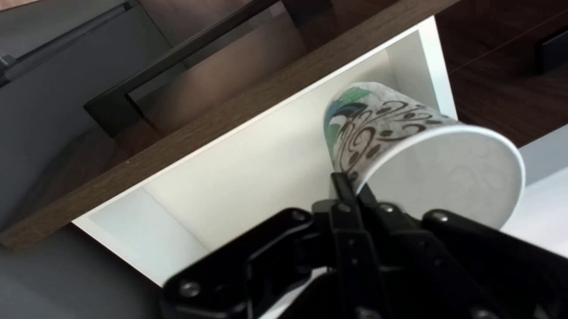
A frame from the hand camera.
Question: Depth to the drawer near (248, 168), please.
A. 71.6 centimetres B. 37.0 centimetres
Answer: B. 37.0 centimetres

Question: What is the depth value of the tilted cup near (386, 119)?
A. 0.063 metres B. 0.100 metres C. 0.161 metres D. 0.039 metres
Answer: C. 0.161 metres

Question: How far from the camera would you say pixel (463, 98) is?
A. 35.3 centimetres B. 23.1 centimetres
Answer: A. 35.3 centimetres

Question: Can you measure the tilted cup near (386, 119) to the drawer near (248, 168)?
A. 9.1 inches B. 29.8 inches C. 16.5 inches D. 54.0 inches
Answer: A. 9.1 inches

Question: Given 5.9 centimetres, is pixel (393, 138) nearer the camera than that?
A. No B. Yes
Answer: A. No

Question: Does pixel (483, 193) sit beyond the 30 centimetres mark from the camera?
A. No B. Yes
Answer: A. No

